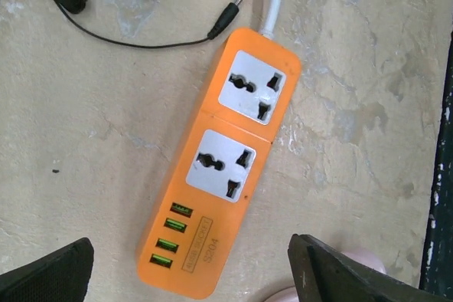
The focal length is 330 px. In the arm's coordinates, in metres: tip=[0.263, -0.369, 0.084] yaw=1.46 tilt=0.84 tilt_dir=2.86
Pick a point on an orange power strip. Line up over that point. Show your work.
Orange power strip: pixel (221, 165)
Spot straight below the gripper: (185, 227)
Error right in the image ~ 0.020 m
Error up in the image ~ 0.036 m
Image right, in the arm's axes = (cos(yaw), sin(yaw)) = (cos(1.46), sin(1.46)) = (0.111, 0.994)
Image up, in the arm's axes = (-sin(yaw), cos(yaw)) = (-0.994, 0.111)
Move = error right * image right + error up * image up = 0.020 * (0.111, 0.994) + 0.036 * (-0.994, 0.111) = (-0.034, 0.024) m
Goal = tip + move = (0.263, -0.369) + (-0.034, 0.024) = (0.229, -0.345) m
Distance to move = sqrt((-0.034)**2 + 0.024**2) = 0.042 m
Lined up already (within 0.02 m)? 0.042 >= 0.02, so no
